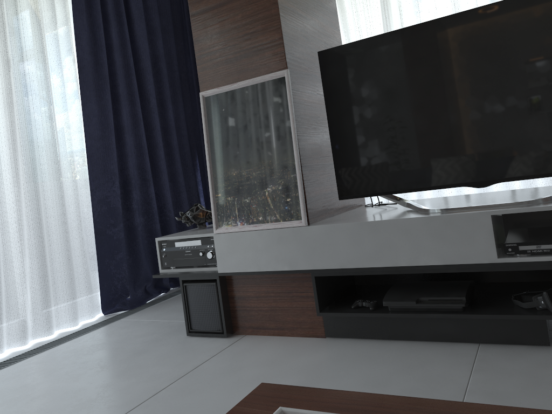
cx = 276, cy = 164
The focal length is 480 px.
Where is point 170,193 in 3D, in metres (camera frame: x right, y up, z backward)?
(-0.86, -0.23, -3.88)

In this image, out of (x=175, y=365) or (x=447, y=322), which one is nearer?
(x=447, y=322)

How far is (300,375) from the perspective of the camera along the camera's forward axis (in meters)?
1.74

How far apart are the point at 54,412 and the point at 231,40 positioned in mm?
1697

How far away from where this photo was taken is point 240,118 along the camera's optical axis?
2.26 metres

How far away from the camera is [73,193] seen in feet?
10.0

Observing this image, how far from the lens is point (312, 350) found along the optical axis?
1.98 metres

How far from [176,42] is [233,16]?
206 centimetres

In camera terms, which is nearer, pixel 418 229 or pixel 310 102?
pixel 418 229

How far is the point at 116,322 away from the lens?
2899 millimetres

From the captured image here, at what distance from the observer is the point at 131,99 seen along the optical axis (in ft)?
11.7

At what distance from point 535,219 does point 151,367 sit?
177 cm

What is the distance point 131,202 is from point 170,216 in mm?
377

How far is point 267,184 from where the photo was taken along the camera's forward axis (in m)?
2.18

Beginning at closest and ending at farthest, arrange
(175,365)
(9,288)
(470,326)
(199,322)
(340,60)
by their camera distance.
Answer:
(470,326) < (175,365) < (340,60) < (199,322) < (9,288)

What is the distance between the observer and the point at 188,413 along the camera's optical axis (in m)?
1.57

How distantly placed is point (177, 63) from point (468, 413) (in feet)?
12.4

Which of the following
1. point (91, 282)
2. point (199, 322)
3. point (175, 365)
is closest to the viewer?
point (175, 365)

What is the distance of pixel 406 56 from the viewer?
2037 millimetres

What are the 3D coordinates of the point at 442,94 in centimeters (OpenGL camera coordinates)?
(69, 29, -197)

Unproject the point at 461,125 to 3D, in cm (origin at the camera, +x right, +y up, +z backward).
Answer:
(76, 16, -194)

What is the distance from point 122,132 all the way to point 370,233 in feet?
7.19

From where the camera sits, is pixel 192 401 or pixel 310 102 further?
pixel 310 102
